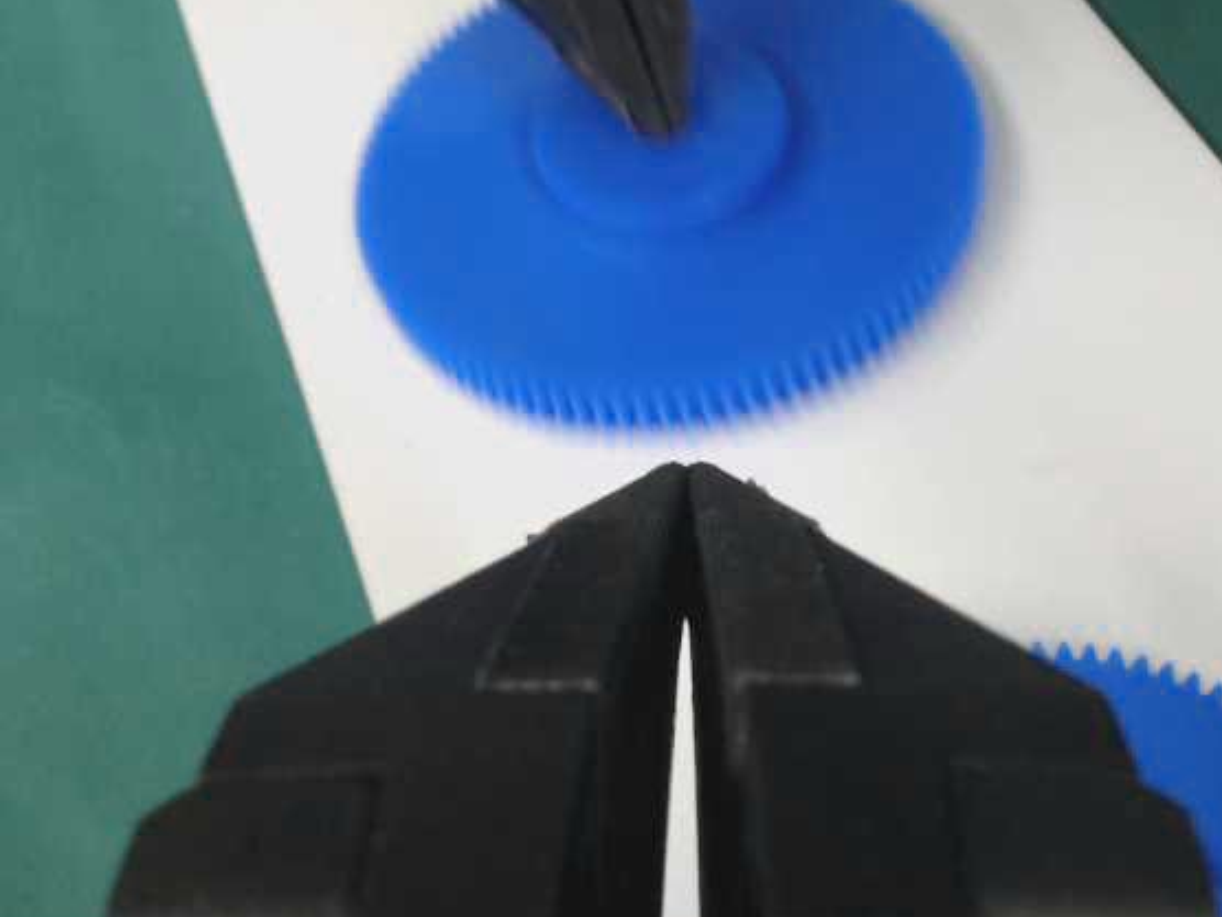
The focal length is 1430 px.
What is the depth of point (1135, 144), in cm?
33.9
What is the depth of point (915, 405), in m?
0.314
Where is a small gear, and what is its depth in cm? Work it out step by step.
Position in the image: (594, 273)
Edges: (376, 281), (976, 106)
Apparent size = √((976 - 376)² + (281 - 106)²) = 625 px
True size ≈ 14.7 cm
Distance from the camera = focal length × true size / apparent size = 1430 × 14.7 / 625 = 33.6 cm
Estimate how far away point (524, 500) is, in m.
0.319
